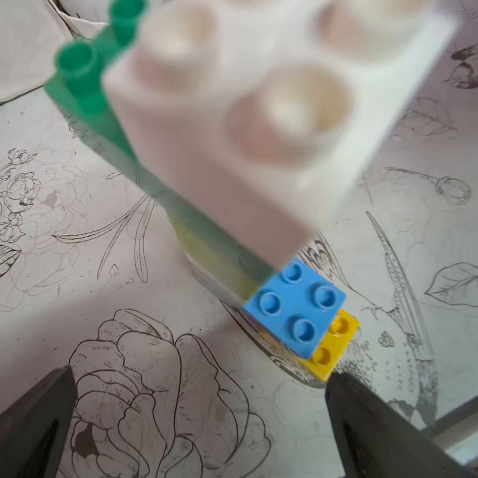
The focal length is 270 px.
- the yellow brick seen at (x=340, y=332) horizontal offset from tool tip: right: 6.5 centimetres
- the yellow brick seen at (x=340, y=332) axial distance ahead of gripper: 3.0 centimetres
